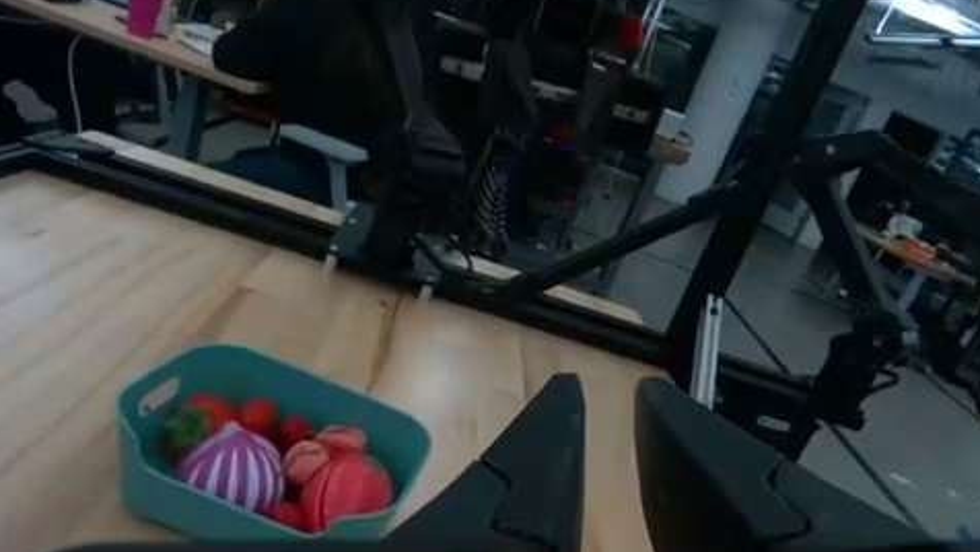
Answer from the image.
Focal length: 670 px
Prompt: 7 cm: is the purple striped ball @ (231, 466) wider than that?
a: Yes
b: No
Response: b: No

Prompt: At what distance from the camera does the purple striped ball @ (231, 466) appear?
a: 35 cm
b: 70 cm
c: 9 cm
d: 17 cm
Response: a: 35 cm

